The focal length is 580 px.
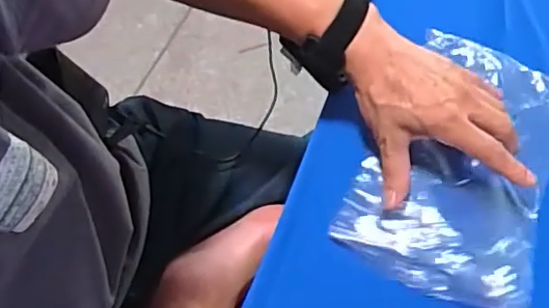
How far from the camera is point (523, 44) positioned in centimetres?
56.8

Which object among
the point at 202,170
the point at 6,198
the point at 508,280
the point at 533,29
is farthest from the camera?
the point at 202,170

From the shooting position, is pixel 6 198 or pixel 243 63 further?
pixel 243 63

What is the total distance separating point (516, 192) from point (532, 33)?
0.606 feet

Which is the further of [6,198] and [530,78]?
[530,78]

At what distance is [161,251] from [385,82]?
0.307m

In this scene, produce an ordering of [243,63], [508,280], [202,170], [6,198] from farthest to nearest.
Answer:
[243,63] → [202,170] → [508,280] → [6,198]

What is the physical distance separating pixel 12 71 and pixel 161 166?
208mm

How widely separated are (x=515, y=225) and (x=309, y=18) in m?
0.236

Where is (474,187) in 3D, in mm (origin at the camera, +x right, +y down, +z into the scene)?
(171, 28, 486)

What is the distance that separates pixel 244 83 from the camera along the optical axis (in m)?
1.302

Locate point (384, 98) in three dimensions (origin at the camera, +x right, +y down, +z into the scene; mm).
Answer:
(85, -43, 442)

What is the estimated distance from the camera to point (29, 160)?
32.1 centimetres

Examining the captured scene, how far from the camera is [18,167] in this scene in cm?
31.0

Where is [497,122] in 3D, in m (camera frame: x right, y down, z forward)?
(0.178, -0.025, 0.451)

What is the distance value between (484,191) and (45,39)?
357mm

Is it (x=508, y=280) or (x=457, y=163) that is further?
(x=457, y=163)

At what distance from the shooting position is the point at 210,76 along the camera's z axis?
134.0 cm

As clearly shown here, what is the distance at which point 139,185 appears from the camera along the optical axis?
1.808 feet

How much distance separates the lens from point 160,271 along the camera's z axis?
1.992 feet

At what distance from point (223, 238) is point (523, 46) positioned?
1.224ft

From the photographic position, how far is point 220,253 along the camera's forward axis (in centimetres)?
63.1

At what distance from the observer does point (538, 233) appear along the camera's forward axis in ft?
1.582
